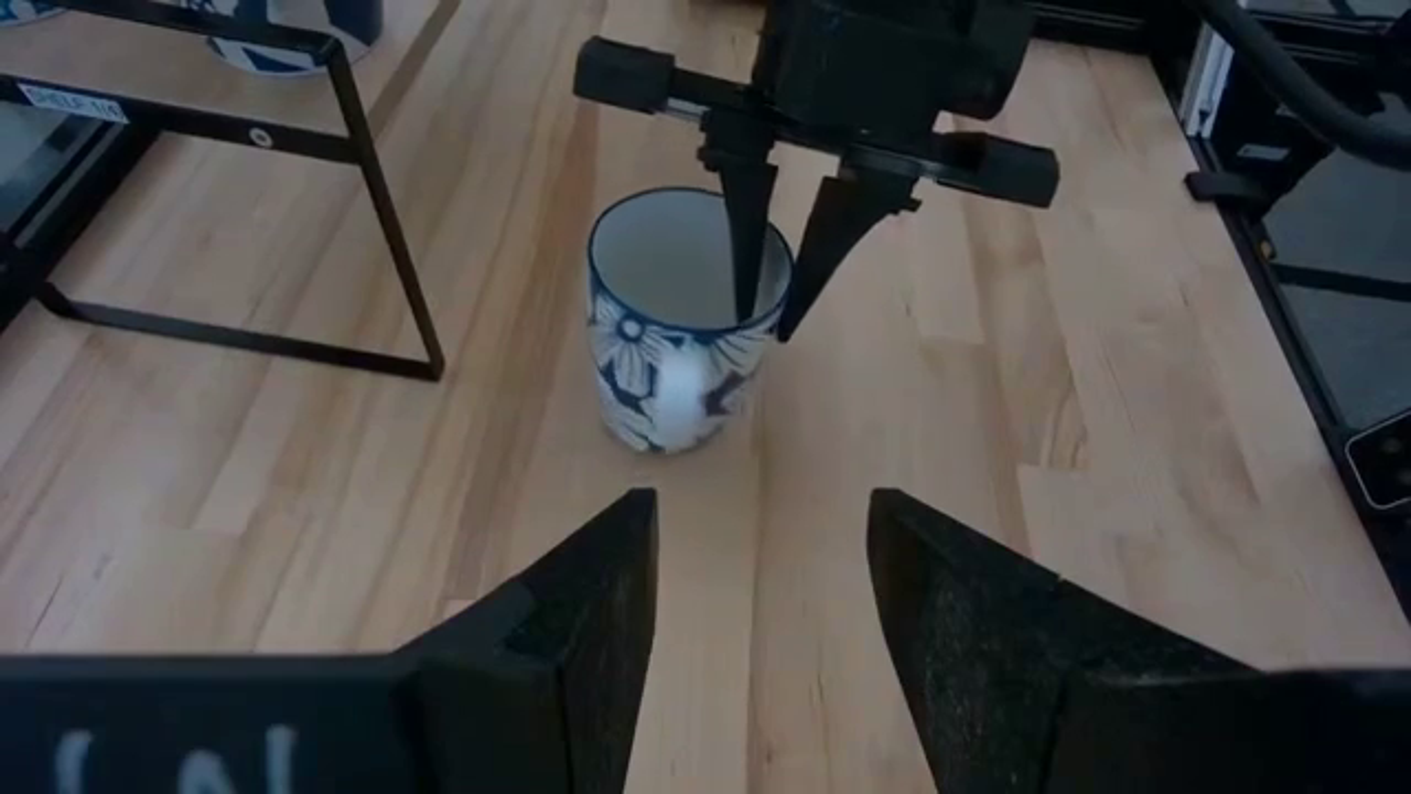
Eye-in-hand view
Query: Okay, and how long is the blue-and-white patterned mug at x=677, y=353 (millimeters)? Just the number.
Result: 117
Query: Please work out how wide the blue-and-white patterned mug at x=677, y=353 is. Use millimeters. Just the number.
Result: 75
